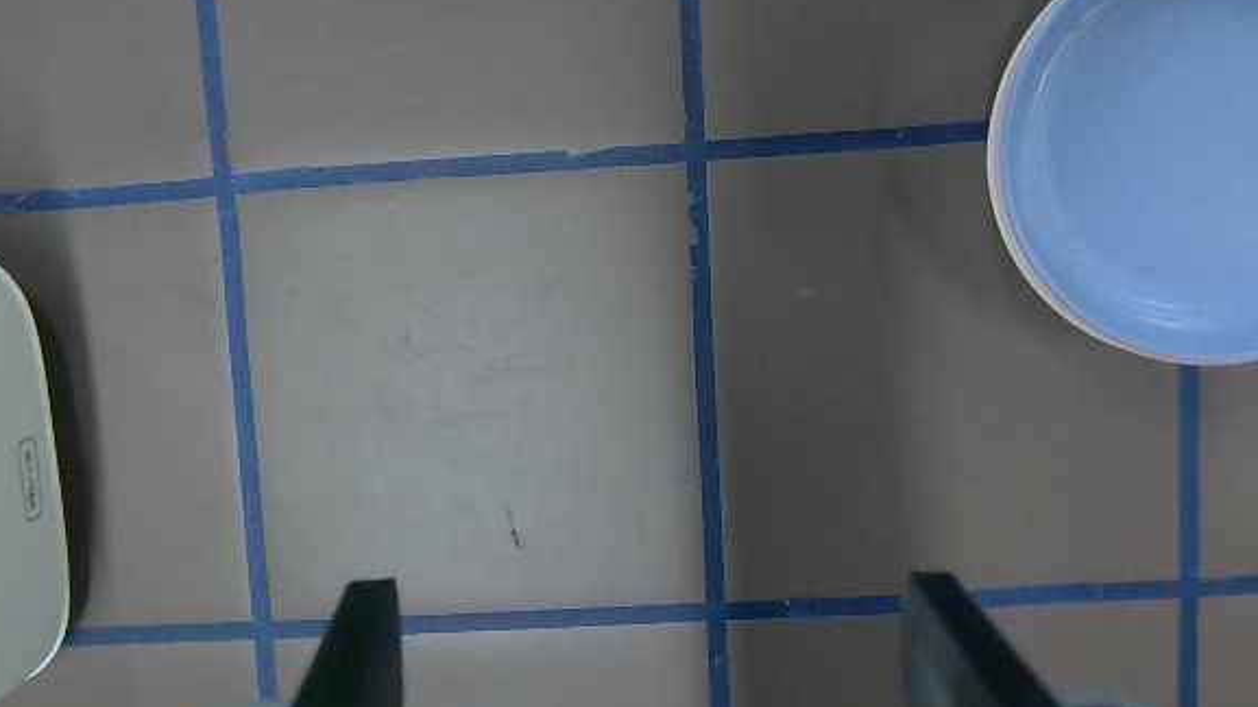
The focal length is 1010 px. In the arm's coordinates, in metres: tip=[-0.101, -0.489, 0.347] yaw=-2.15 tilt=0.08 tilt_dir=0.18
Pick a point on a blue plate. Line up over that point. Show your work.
Blue plate: at (1126, 108)
Spot straight below the gripper: (635, 324)
Offset right in the image ≈ 0.237 m
Offset up in the image ≈ 0.101 m
Image right, in the arm's axes = (cos(yaw), sin(yaw)) = (cos(-2.15), sin(-2.15)) = (-0.547, -0.837)
Image up, in the arm's axes = (-sin(yaw), cos(yaw)) = (0.837, -0.547)
Move = offset right × image right + offset up × image up = 0.237 × (-0.547, -0.837) + 0.101 × (0.837, -0.547) = (-0.045, -0.254) m
New position = tip + move = (-0.101, -0.489) + (-0.045, -0.254) = (-0.146, -0.743) m
Length of the move = √((-0.045)² + (-0.254)²) = 0.258 m
Lined up before the move (within 0.02 m)? 0.258 ≥ 0.02, so no
